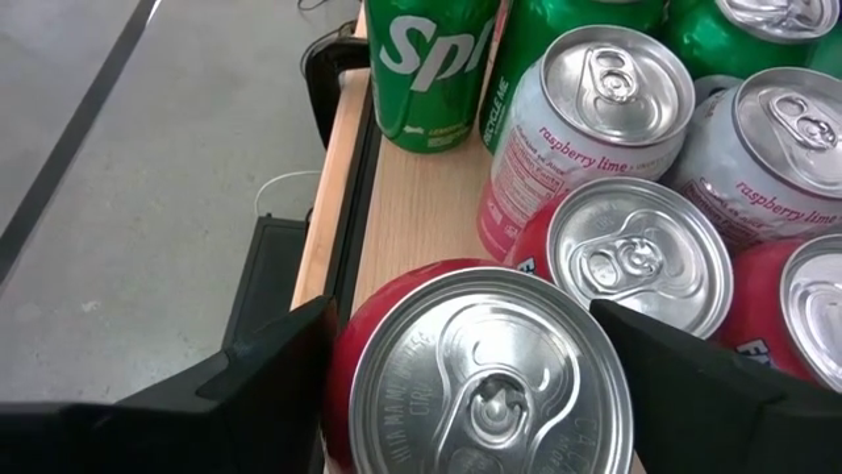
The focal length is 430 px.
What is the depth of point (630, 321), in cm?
8.9
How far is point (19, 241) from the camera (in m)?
1.16
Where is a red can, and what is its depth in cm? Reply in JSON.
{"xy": [480, 375], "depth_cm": 7.8}
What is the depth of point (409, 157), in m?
0.27
